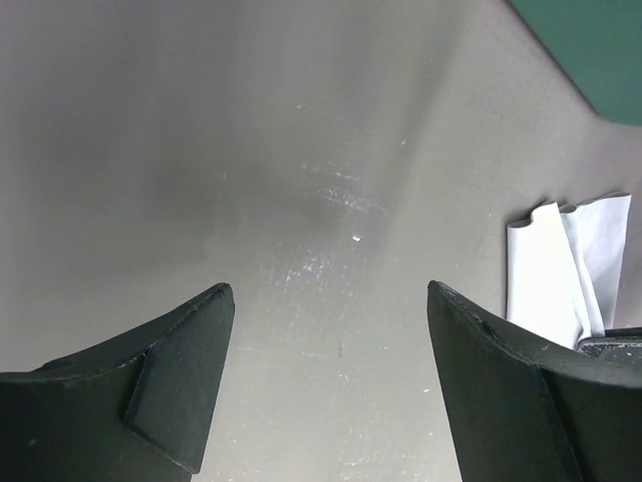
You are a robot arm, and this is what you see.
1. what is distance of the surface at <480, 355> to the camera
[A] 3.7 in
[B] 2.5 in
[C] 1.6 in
A
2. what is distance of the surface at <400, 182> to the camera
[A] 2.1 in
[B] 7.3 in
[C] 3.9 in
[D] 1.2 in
B
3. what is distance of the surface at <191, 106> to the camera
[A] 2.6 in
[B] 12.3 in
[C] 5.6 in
C
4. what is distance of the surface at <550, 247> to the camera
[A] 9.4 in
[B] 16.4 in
A
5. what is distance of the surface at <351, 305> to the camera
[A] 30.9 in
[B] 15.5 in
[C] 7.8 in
C
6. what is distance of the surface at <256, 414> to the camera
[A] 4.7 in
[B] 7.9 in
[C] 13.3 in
B
